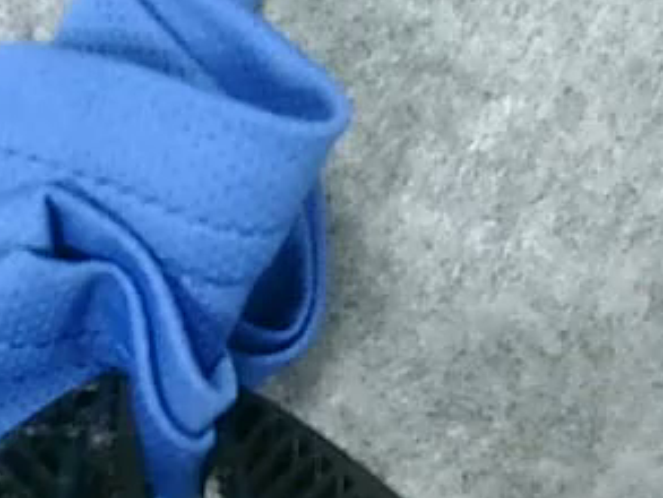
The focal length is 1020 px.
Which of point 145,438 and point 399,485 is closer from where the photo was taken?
point 145,438

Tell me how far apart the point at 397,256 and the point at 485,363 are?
19 mm

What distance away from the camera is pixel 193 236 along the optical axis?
11.6 centimetres

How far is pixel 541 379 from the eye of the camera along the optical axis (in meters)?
0.143

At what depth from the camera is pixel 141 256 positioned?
11.5 cm

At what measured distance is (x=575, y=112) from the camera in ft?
0.454

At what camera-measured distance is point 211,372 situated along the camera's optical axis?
0.123 m

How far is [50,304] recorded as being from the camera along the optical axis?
117mm

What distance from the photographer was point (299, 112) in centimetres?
11.9

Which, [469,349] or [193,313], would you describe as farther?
[469,349]

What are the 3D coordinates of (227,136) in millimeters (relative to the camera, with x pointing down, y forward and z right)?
(-12, 113, -11)

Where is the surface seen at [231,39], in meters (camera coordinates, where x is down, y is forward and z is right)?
(-0.024, 0.119, -0.012)

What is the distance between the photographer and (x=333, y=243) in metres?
0.137

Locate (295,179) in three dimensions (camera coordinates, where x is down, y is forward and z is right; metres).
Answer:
(-0.008, 0.115, -0.004)

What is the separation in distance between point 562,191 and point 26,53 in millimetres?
71

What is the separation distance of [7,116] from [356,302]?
51 mm

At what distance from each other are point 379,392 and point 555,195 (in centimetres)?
3.5

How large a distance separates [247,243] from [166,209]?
0.010m

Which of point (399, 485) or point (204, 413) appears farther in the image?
point (399, 485)

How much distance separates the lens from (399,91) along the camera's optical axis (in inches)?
5.31
